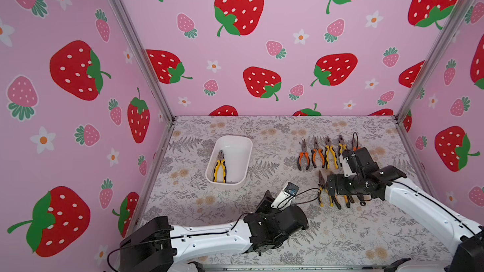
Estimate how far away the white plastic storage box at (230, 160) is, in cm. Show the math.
Edge pixels: (226, 185), (233, 134)
True size: about 22.5 cm
Apparent size = sqrt((233 - 226)^2 + (185 - 134)^2) = 51 px
Focal length: about 240 px
Distance from the camera = focal length * true size / apparent size = 240 * 22.5 / 51 = 105.9 cm
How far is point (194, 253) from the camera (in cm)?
46.0
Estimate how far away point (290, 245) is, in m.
0.842
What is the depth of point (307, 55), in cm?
101.1
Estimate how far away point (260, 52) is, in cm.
100.5
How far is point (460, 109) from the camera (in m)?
0.867
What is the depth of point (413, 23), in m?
0.911
